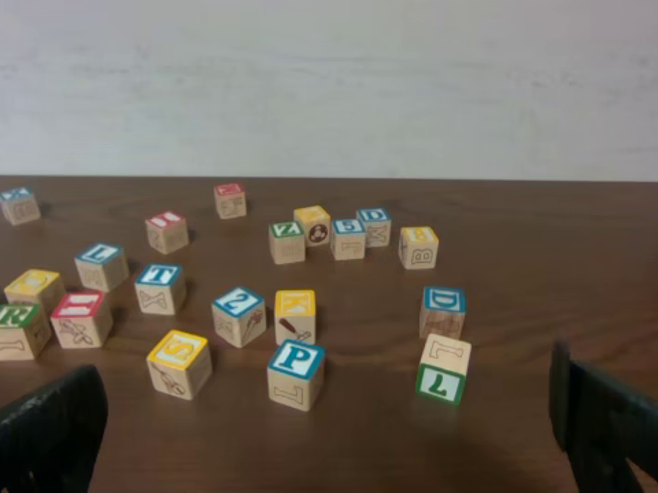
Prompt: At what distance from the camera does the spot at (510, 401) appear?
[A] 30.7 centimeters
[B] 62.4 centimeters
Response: A

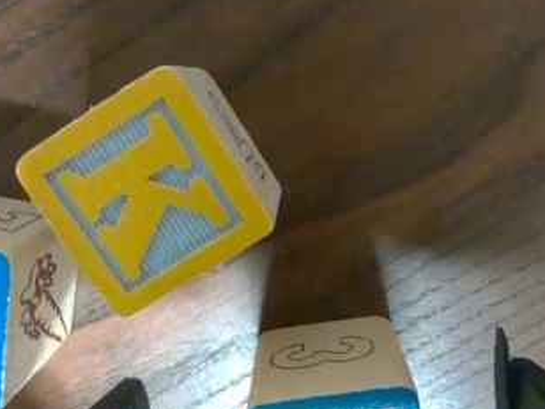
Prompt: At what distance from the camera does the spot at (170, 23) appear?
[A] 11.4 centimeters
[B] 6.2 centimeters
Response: A

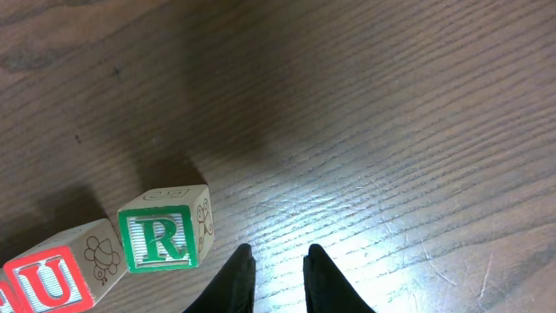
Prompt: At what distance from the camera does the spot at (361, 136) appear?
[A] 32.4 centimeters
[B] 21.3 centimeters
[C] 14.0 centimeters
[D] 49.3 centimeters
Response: C

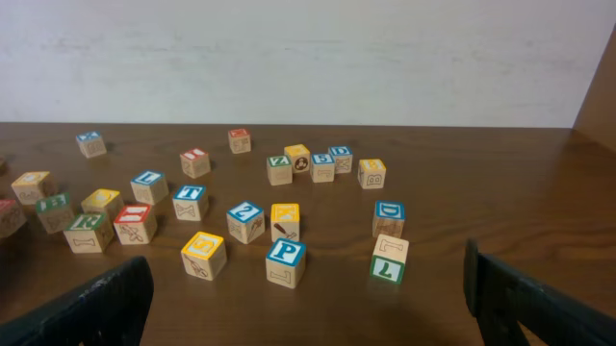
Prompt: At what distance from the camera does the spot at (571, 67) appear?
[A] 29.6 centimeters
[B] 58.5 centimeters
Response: B

